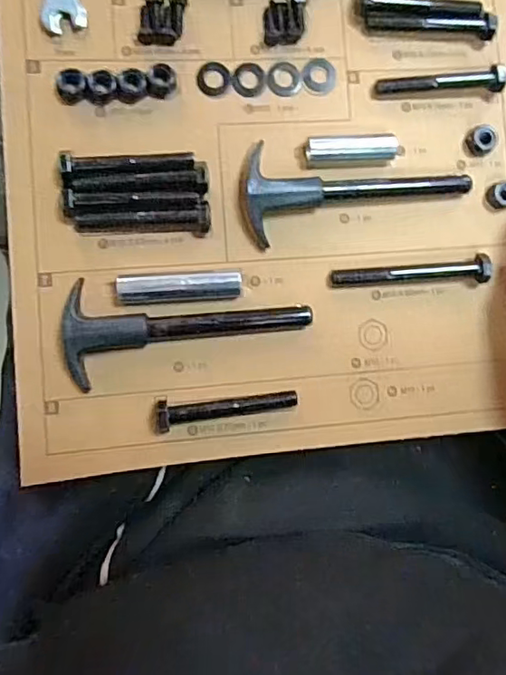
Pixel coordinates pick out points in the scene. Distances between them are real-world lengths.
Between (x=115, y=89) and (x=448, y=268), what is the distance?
0.215 meters

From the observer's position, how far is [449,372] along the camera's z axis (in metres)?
0.324

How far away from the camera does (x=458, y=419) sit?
1.064ft

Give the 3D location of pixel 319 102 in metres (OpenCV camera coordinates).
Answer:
(0.039, -0.137, 0.313)

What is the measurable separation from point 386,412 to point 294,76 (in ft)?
0.661

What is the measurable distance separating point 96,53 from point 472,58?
21.9cm

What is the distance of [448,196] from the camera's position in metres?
0.318

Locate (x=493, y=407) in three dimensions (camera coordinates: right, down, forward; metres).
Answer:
(0.141, 0.040, 0.324)

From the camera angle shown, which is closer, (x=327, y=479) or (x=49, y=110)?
(x=49, y=110)

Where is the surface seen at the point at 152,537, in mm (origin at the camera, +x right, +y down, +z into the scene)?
(-53, 106, 320)

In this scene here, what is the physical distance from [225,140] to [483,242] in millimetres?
163

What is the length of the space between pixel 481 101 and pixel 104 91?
0.220m

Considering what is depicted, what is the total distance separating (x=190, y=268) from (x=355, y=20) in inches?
6.93

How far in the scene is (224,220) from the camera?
12.35 inches

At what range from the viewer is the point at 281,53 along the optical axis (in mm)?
308

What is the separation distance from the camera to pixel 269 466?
0.344 meters

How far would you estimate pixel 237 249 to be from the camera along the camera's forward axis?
31.4 centimetres

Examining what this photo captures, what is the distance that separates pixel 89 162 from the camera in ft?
0.964

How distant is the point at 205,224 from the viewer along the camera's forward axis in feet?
0.984
